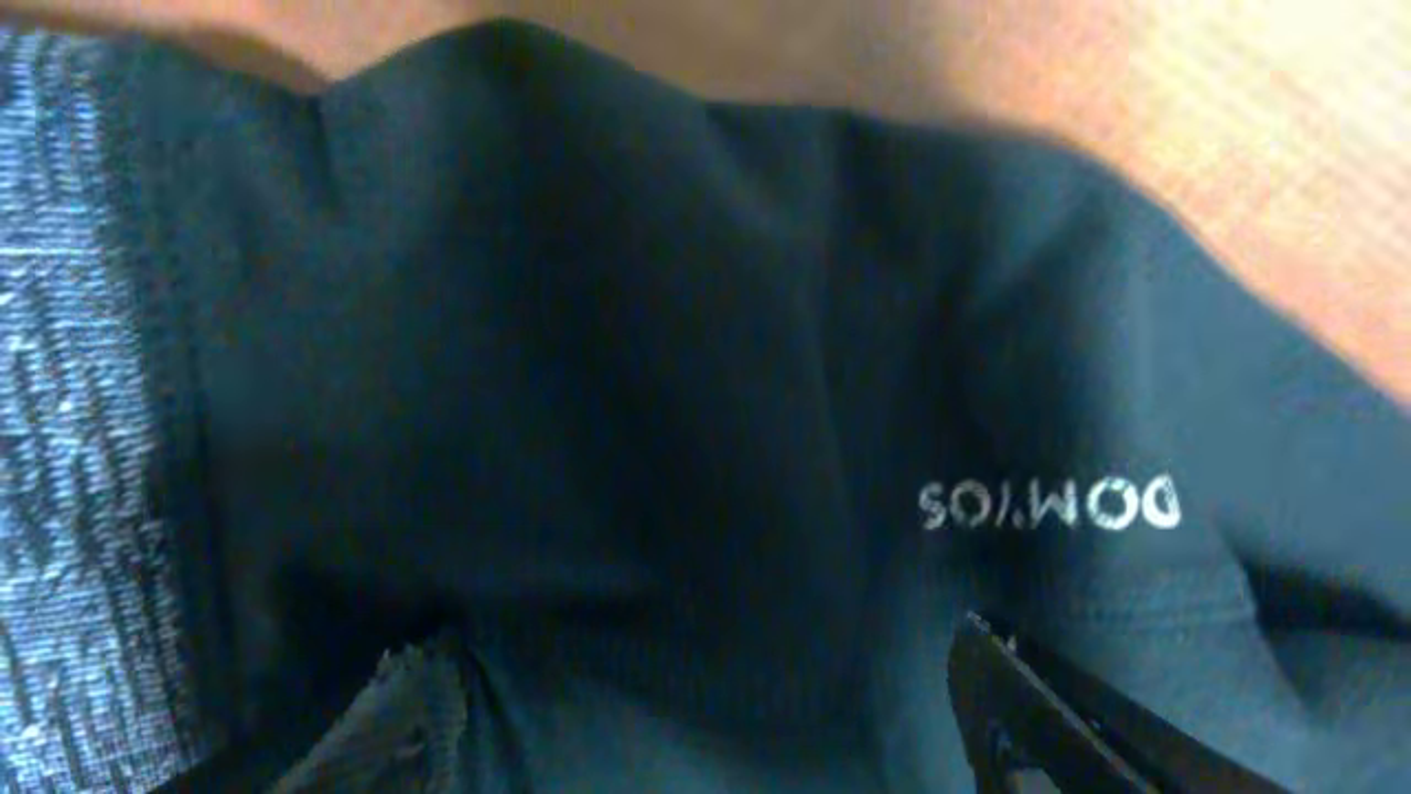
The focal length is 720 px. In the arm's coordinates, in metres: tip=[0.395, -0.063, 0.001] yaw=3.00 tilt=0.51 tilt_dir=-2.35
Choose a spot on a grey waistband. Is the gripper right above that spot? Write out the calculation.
Grey waistband: pixel (65, 442)
Going straight down, the gripper lands at: (681, 623)
Gap right in the picture ≈ -0.076 m
Gap up in the picture ≈ 0.028 m
Picture right, in the arm's axes = (cos(yaw), sin(yaw)) = (cos(3.00), sin(3.00)) = (-0.990, 0.141)
Picture up, in the arm's axes = (-sin(yaw), cos(yaw)) = (-0.141, -0.990)
Move = gap right * picture right + gap up * picture up = -0.076 * (-0.990, 0.141) + 0.028 * (-0.141, -0.990) = (0.071, -0.038) m
New position = tip + move = (0.395, -0.063) + (0.071, -0.038) = (0.466, -0.101) m
Distance to move = sqrt(0.071^2 + (-0.038)^2) = 0.081 m
Lined up (within 0.02 m)? 0.081 >= 0.02, so no
